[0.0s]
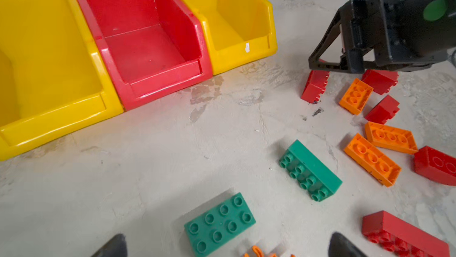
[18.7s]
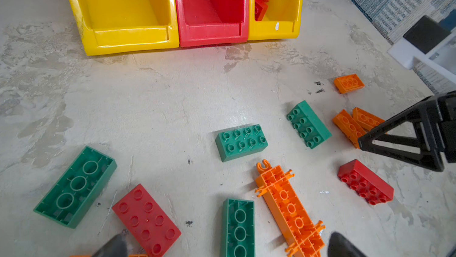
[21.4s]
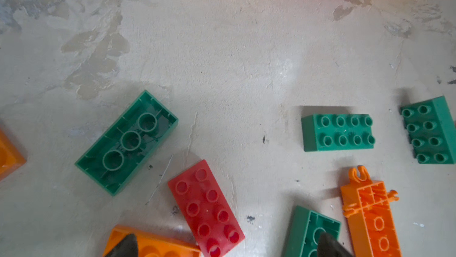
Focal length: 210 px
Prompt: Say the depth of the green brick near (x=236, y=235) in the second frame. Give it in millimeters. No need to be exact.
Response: Roughly 221 mm.

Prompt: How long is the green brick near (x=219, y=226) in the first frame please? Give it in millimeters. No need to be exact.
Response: 63 mm.

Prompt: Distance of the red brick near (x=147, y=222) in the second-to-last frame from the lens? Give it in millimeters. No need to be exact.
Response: About 198 mm.

